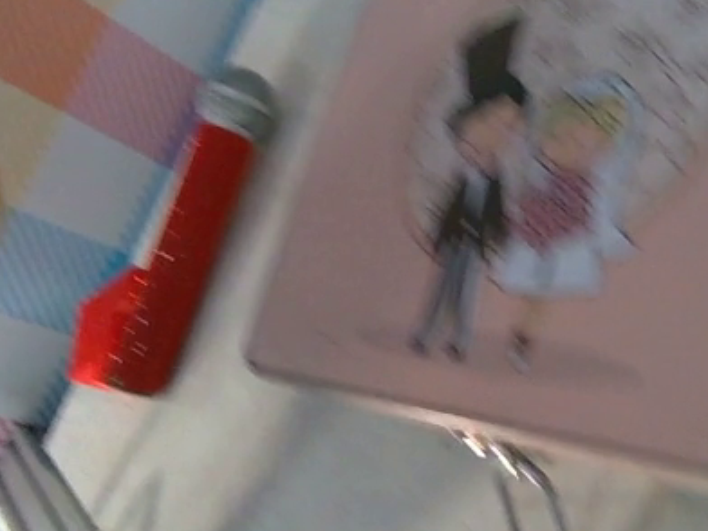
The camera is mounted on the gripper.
In the actual world, the red-and-silver toy microphone seen at (x=170, y=255) is how far from the surface at (x=284, y=530) (centimetres)? 20.6 cm
Tell me which of the red-and-silver toy microphone seen at (x=170, y=255) and the surface at (x=89, y=156) is more distant from the lens. The surface at (x=89, y=156)
Straight-line distance, the surface at (x=652, y=436) to the surface at (x=89, y=156) (centimetres)? 57.7 cm
I'd like the distance from the camera to the surface at (x=74, y=506). Measure in centimetres. 52.4 cm
Tell me how far into the scene the surface at (x=596, y=150) sits, measured from the camera. Measure in centimetres. 20.2 cm
What is the distance between the camera and the surface at (x=652, y=436) (centimetres)? 15.8 cm
how about the surface at (x=427, y=78), is it farther than 21 cm from the camera
Yes or no? Yes
